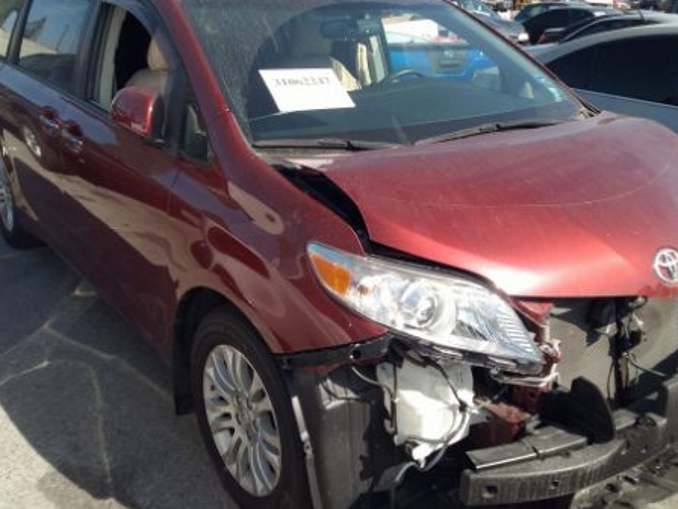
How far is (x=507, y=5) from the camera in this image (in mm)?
35174

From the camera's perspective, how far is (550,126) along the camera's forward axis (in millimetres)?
2872

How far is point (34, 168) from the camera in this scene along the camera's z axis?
4056 mm

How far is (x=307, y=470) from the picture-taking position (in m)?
2.06

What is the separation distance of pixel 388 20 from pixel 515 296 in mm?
1854

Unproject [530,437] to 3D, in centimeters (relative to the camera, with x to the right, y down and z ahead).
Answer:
(54, 52, 203)

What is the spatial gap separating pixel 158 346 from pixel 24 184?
1.93 metres

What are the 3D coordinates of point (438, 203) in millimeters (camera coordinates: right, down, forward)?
(295, -151, 2092)

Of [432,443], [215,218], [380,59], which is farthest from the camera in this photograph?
[380,59]

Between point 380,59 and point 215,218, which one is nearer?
point 215,218

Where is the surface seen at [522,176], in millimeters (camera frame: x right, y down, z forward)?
(599, -254, 2287)

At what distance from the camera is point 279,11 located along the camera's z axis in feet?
9.69

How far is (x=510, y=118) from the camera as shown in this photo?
9.56ft

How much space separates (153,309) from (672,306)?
197 cm

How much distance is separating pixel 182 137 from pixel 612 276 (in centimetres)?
157

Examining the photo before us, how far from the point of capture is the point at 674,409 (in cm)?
205

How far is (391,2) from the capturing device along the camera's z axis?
3.37 metres

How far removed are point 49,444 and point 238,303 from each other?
1357 millimetres

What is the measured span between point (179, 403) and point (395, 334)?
1304mm

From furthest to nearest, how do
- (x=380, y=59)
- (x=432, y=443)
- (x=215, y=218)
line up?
(x=380, y=59)
(x=215, y=218)
(x=432, y=443)

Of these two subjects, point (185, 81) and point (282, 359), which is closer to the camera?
point (282, 359)

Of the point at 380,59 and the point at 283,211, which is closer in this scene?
the point at 283,211

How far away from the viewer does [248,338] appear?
225 centimetres
